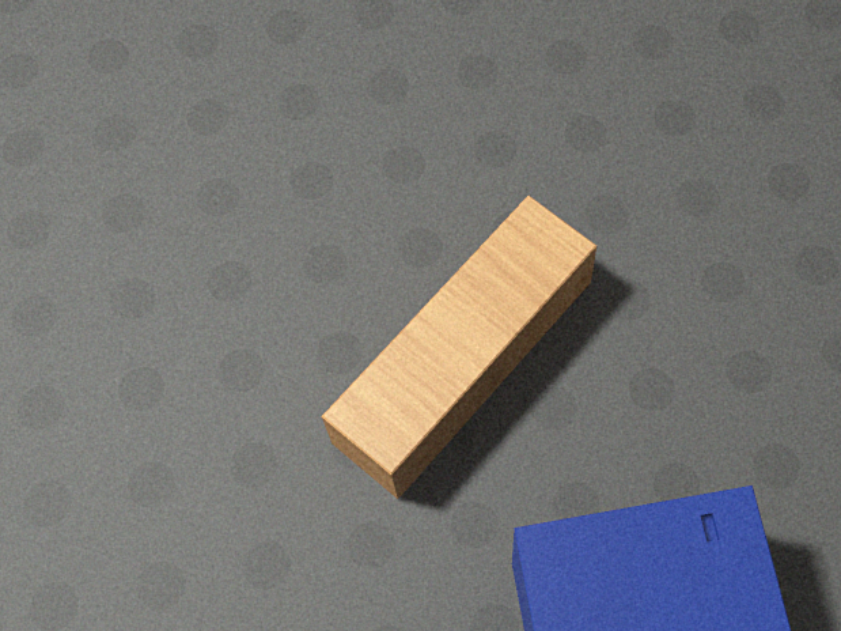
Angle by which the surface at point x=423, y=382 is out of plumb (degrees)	90
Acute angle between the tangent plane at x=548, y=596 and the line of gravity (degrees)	90
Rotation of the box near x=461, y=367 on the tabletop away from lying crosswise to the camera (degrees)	49
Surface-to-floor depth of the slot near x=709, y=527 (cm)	0.4
